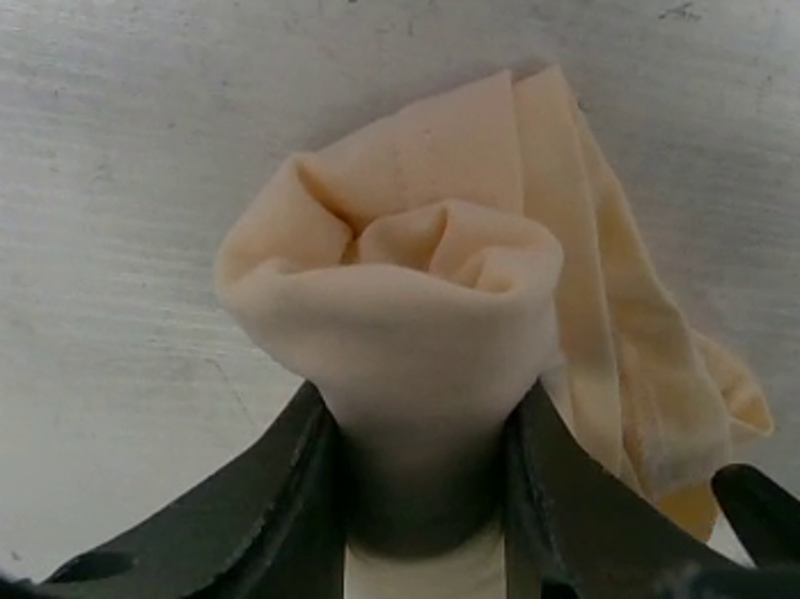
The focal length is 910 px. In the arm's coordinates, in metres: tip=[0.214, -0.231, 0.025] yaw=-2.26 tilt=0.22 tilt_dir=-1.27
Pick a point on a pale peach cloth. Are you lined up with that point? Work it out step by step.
Pale peach cloth: at (434, 262)
Where the gripper would land: (437, 387)
Error right in the image ≈ 0.000 m
Error up in the image ≈ 0.031 m
Image right, in the arm's axes = (cos(yaw), sin(yaw)) = (cos(-2.26), sin(-2.26)) = (-0.636, -0.772)
Image up, in the arm's axes = (-sin(yaw), cos(yaw)) = (0.772, -0.636)
Move = error right × image right + error up × image up = 0.000 × (-0.636, -0.772) + 0.031 × (0.772, -0.636) = (0.024, -0.020) m
Goal = tip + move = (0.214, -0.231) + (0.024, -0.020) = (0.238, -0.251) m
Distance to move = √(0.024² + (-0.020)²) = 0.031 m
Lined up (within 0.02 m)? 0.031 ≥ 0.02, so no
